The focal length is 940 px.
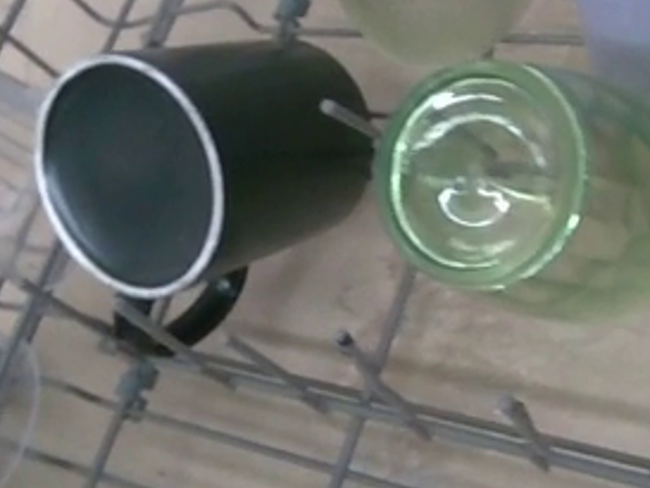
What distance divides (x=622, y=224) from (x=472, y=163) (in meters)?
0.047

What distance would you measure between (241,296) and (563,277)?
7.89 inches

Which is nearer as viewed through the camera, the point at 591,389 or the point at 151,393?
the point at 591,389

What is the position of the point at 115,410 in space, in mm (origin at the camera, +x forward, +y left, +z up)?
(428, 93, -75)

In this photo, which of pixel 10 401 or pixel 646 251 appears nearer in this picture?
pixel 646 251

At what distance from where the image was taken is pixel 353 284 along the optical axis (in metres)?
0.404

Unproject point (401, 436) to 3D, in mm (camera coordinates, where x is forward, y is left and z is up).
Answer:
(361, -30, -75)

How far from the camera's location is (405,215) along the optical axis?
267mm

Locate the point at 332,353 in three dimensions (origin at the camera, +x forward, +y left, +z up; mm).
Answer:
(394, -4, -46)

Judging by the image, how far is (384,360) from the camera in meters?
0.379

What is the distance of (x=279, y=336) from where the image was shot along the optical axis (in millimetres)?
411

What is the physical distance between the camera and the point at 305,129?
328mm

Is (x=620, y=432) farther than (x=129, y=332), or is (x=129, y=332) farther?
(x=129, y=332)

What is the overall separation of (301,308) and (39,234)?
0.119 m

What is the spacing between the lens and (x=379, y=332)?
38.8 cm

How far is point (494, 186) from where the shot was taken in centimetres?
25.9

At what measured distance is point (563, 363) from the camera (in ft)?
1.120

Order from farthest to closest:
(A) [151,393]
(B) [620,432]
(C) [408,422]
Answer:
(A) [151,393]
(C) [408,422]
(B) [620,432]

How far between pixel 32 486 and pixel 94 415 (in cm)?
4.3

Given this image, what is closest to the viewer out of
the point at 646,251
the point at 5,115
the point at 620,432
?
the point at 646,251

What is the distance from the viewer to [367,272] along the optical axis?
404mm

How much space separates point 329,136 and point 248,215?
0.150 ft

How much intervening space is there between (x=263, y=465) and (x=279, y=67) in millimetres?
160
